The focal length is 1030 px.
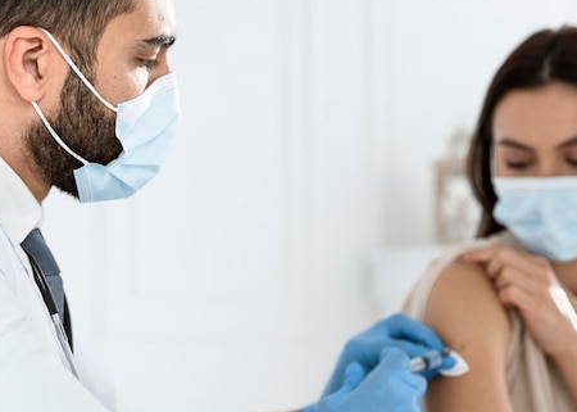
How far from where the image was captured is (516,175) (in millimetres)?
1789

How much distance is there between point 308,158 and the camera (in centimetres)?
295

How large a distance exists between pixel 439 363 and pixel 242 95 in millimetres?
1407

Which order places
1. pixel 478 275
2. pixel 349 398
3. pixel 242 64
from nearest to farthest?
1. pixel 349 398
2. pixel 478 275
3. pixel 242 64

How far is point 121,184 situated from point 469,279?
0.59 m

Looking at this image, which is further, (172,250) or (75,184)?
(172,250)

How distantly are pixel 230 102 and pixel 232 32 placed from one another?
0.19 metres

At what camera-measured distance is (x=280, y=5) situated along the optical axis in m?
2.90

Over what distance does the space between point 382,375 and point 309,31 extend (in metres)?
1.74

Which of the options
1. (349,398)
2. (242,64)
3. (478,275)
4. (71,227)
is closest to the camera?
(349,398)

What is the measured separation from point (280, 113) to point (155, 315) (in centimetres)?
72

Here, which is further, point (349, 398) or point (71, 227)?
point (71, 227)

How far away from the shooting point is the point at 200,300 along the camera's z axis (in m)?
2.59

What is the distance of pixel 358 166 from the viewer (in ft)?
10.1

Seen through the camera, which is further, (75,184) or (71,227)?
(71,227)

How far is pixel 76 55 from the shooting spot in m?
1.25

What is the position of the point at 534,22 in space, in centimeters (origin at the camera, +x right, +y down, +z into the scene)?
(82, -61, 344)

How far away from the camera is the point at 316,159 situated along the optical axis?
2956 mm

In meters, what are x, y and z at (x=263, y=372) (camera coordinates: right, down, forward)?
(-0.07, 0.44, 2.74)

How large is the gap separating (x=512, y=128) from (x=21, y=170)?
866 mm

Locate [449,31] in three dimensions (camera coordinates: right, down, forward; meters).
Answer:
(0.52, -0.56, 3.31)

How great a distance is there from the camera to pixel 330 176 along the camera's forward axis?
300cm

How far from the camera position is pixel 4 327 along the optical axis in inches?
37.6
